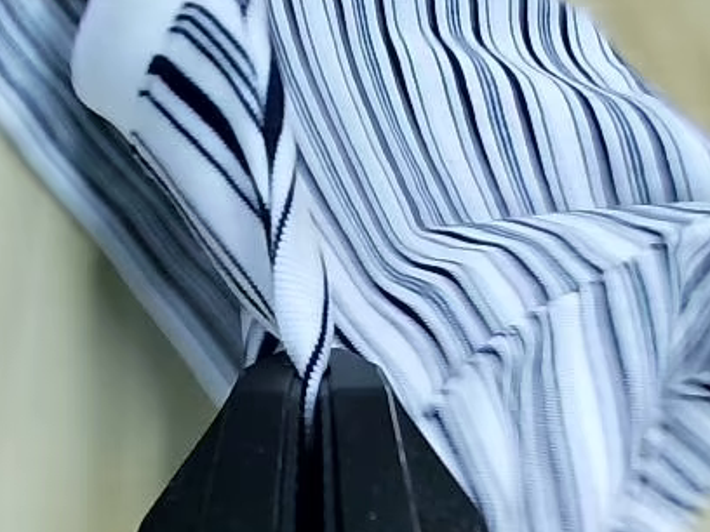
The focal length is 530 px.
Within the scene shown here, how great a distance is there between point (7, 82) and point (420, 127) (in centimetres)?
14.9

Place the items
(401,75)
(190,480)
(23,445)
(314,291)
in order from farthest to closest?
(401,75) > (23,445) > (314,291) > (190,480)

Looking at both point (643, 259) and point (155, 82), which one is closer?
point (155, 82)

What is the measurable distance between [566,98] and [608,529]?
149 millimetres

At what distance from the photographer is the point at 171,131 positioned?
0.102m

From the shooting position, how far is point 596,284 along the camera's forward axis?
0.515 ft

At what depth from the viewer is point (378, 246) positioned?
0.164 meters

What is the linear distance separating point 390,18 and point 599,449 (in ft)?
0.538

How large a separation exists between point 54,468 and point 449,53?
0.193 meters

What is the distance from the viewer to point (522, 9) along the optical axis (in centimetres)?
23.1

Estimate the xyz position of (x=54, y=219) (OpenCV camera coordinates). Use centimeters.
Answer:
(-10.1, -1.5, 17.5)

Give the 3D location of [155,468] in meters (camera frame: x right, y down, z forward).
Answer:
(-0.056, 0.057, 0.140)

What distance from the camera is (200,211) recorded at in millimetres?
97

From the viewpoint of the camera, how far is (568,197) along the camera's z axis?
19.2 centimetres

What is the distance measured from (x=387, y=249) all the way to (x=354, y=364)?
86 millimetres

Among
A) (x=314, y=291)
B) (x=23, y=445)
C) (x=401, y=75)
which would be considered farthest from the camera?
(x=401, y=75)

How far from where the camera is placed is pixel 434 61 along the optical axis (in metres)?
0.207

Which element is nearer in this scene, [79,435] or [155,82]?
[155,82]

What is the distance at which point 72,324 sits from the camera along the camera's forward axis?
6.19 inches

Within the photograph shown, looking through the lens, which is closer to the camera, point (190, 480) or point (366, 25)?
point (190, 480)

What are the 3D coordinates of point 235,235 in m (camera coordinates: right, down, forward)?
(-0.021, -0.005, 0.092)

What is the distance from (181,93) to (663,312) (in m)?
0.142

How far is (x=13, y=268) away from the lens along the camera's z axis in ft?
0.538
